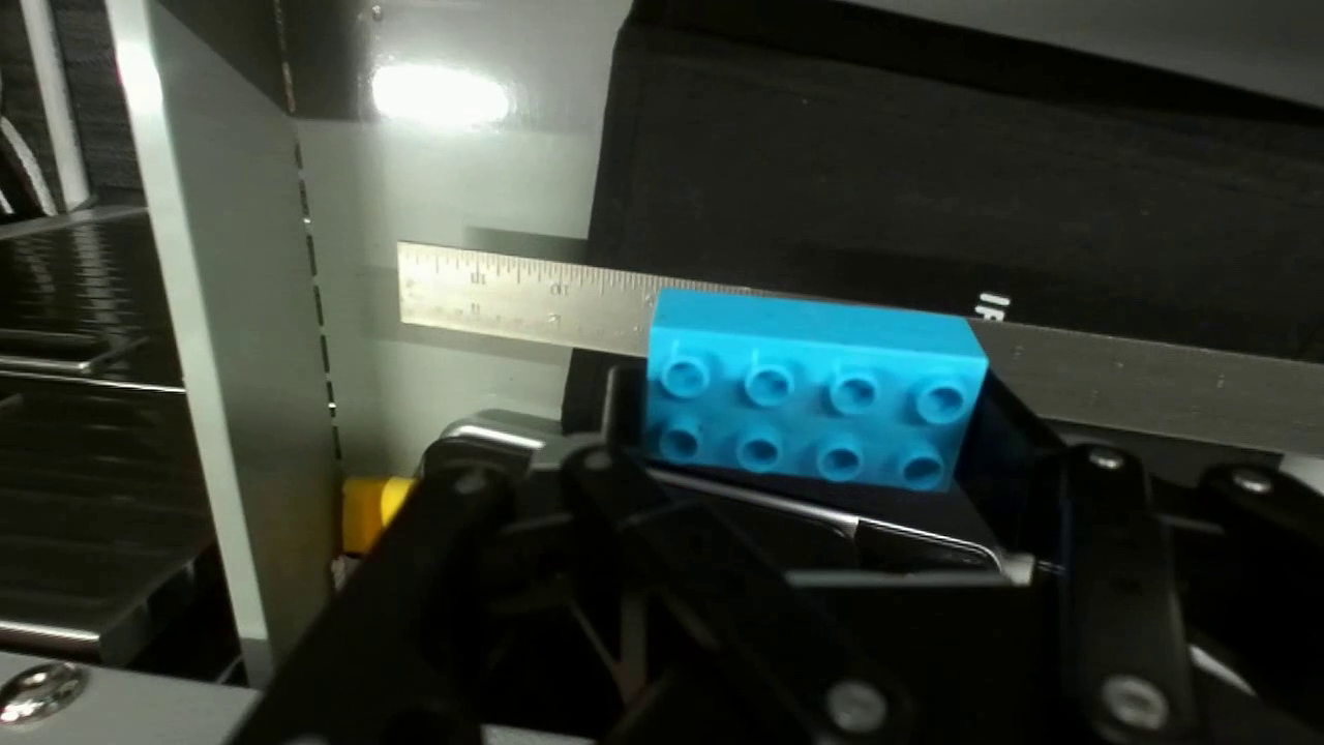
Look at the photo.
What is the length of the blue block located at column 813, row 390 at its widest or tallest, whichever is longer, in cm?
It's 6.3 centimetres long.

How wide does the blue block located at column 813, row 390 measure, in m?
Close to 0.037 metres.

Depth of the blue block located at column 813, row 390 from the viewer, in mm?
147 millimetres from the camera.

